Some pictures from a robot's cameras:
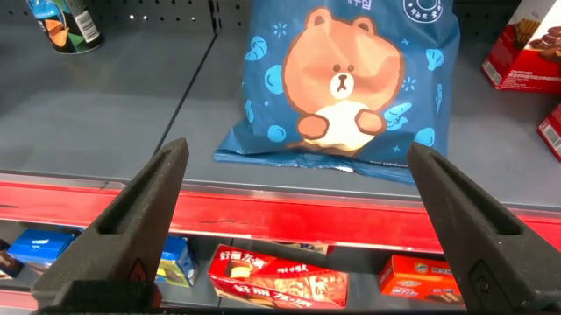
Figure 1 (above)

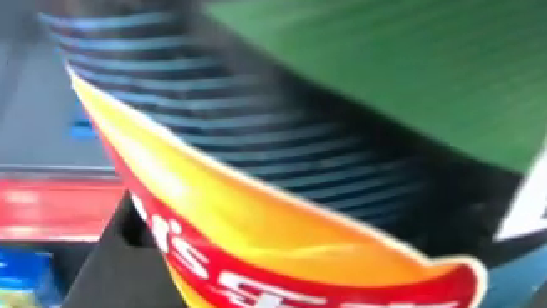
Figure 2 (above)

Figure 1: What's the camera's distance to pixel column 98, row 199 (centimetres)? roughly 23.4 centimeters
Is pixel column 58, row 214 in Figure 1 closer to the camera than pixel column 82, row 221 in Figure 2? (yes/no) yes
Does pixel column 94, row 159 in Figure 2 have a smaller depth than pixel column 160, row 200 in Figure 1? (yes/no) no
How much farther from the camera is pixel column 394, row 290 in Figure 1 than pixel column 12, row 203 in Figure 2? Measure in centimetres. 17.1 centimeters
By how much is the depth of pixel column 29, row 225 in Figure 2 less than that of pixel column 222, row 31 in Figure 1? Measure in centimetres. 5.7 centimeters
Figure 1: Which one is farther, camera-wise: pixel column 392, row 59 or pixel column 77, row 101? pixel column 77, row 101
